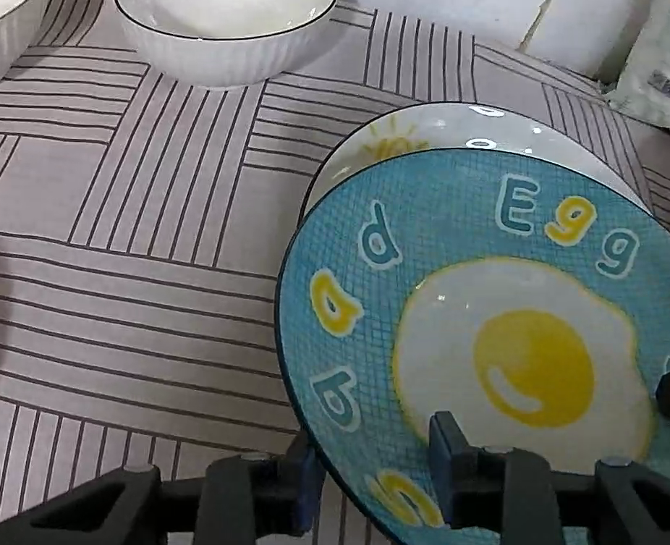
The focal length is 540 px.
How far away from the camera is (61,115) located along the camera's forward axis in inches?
10.35

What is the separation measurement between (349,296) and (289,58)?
5.67 inches

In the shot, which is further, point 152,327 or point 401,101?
point 401,101

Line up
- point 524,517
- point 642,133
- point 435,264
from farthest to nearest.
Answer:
1. point 642,133
2. point 435,264
3. point 524,517

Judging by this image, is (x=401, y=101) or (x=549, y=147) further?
(x=401, y=101)

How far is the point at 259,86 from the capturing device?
0.295 metres

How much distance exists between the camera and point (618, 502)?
0.075 meters

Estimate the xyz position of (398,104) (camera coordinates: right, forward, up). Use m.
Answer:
(0.036, 0.307, 0.099)

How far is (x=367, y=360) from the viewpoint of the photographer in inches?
7.07

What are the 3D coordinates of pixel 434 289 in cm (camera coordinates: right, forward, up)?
(3.9, 20.9, -0.7)

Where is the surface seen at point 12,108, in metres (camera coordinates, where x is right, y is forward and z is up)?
(-0.186, 0.261, 0.096)

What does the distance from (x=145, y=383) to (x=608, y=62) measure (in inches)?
15.55

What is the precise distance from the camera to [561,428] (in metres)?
0.182

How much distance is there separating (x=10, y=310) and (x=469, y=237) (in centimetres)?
20.2

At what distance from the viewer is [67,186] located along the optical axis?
24.3 cm

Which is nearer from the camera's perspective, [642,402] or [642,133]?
[642,402]

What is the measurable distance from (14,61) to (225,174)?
155mm

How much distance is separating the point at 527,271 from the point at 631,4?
0.852ft

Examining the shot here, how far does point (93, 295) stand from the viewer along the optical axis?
0.219 metres

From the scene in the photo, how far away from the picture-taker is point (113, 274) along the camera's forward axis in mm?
225

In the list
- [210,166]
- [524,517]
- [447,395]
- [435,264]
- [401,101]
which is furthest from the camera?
[401,101]

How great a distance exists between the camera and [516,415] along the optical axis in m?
0.185

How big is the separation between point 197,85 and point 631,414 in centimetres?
25.9
